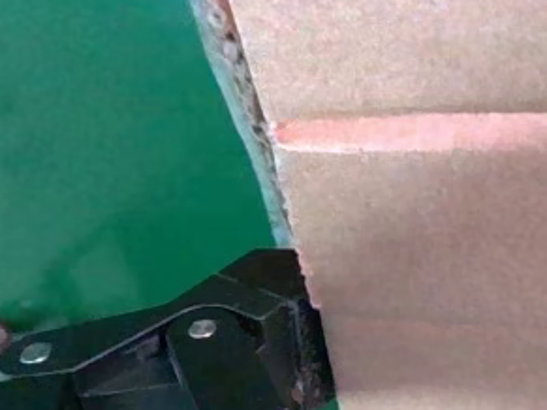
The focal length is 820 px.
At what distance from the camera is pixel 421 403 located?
135 mm

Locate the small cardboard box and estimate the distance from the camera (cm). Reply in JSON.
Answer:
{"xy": [476, 196], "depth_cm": 11.3}

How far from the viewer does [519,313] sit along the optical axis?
0.120 metres

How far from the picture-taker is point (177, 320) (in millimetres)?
128

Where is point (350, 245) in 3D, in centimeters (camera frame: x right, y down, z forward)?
(1.2, 0.6, 12.4)

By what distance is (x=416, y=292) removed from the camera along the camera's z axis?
125 mm

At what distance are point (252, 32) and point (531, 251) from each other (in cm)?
5.0

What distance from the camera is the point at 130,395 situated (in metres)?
0.122

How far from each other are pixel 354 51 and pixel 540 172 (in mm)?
30

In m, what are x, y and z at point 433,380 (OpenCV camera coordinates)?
(0.026, 0.029, 0.132)

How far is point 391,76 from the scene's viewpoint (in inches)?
4.30

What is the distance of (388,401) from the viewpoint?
13.8 centimetres

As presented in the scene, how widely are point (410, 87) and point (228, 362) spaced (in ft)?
0.147

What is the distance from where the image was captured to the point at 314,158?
0.119 metres
